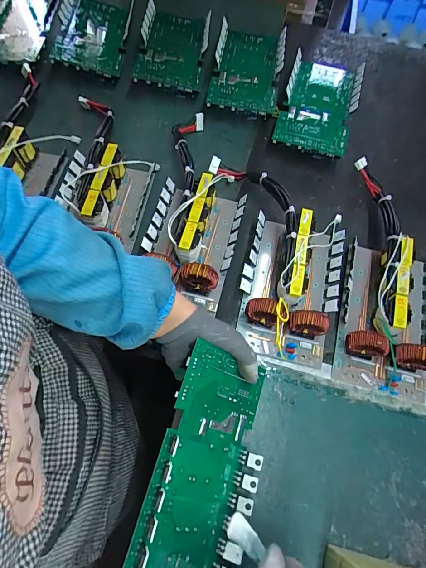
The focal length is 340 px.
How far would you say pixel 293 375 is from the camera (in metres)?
0.46

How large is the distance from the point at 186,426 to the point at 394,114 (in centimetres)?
72.8

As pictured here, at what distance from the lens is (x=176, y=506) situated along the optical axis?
0.34m

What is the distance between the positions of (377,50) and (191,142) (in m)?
0.55

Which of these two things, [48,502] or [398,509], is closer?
[48,502]

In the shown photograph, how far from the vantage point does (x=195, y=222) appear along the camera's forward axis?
1.613ft

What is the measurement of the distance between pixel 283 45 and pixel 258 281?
1.764 feet

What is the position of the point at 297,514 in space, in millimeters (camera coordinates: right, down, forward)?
(99, 270, 401)

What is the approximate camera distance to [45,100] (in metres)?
0.66

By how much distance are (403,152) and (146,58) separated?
54.9cm

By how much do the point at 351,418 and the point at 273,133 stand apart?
497 mm

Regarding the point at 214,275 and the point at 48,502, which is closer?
the point at 48,502

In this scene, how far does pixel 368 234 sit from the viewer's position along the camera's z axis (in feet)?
1.84

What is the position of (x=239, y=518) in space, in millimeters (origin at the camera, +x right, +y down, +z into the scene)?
(29, 257, 376)

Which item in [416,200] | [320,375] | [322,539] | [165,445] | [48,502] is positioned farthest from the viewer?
[416,200]

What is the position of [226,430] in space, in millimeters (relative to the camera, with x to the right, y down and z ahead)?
(15, 166, 390)

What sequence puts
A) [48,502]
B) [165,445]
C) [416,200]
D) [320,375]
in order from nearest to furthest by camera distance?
[48,502], [165,445], [320,375], [416,200]

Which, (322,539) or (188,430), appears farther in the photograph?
(322,539)

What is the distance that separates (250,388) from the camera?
1.383 feet

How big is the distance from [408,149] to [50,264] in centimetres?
69.3

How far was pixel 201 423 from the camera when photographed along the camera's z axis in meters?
0.37

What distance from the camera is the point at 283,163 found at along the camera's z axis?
0.62 meters

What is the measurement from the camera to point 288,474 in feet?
1.37
